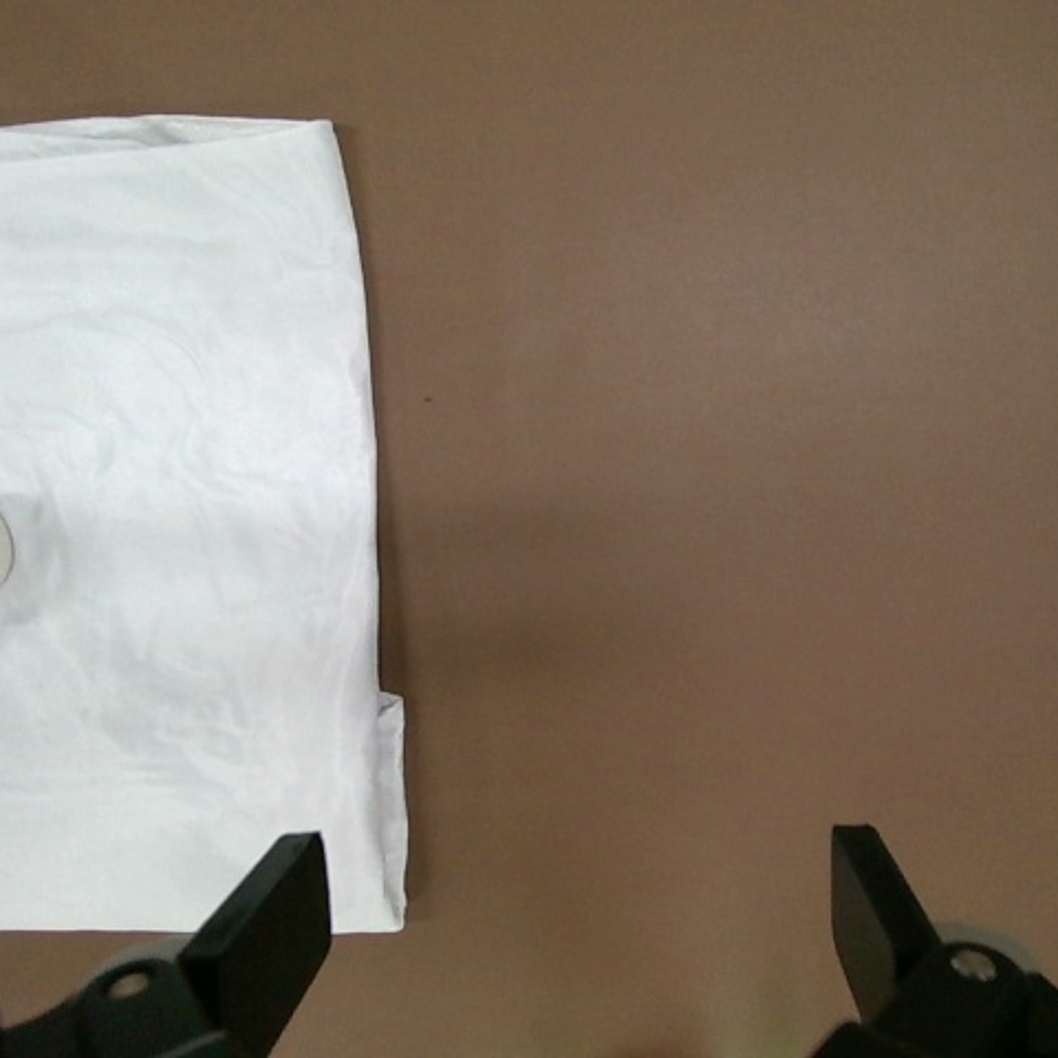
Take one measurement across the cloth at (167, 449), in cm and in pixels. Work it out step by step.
Real size ≈ 60.4 cm
Edge pixels: (167, 117), (167, 931)
Size in the image = 931 - 117 = 814 px
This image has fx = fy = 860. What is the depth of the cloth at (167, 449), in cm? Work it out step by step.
Distance = focal length * real size / size in the image = 860 * 60.4 / 814 = 63.8 cm
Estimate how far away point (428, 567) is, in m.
0.64
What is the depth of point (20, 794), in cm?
64.1
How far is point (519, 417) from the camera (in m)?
0.62
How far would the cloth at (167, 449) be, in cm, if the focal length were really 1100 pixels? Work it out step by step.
Distance = focal length * real size / size in the image = 1100 * 60.4 / 814 = 81.6 cm
